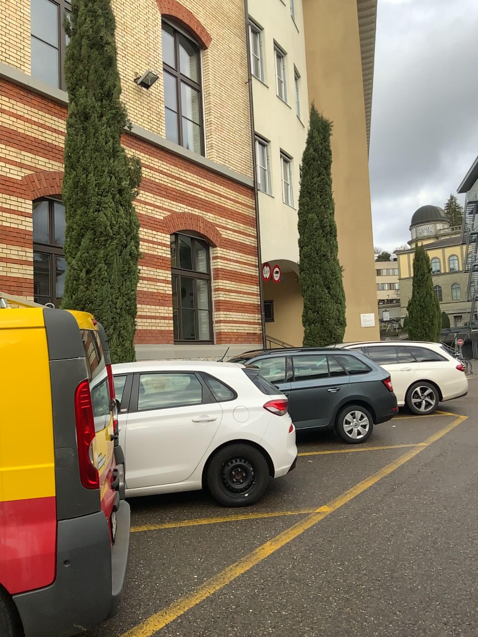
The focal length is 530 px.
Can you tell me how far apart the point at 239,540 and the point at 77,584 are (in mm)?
2009

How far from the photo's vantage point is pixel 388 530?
14.2 feet

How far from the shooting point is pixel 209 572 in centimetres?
369

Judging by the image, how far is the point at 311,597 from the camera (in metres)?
3.32

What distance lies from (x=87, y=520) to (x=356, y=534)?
2494 millimetres

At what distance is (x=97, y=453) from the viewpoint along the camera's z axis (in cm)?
278

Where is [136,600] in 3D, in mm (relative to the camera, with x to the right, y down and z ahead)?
(-630, 1797, 3303)

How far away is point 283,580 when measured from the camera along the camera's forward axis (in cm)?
356

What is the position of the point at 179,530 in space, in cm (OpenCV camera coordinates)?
(-51, 192, 464)

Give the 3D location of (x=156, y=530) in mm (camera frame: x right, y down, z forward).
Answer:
(-716, 1930, 4680)

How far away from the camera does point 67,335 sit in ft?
8.73

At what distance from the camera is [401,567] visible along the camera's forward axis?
368 centimetres

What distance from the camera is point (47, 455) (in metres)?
2.56

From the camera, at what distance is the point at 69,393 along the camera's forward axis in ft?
8.65
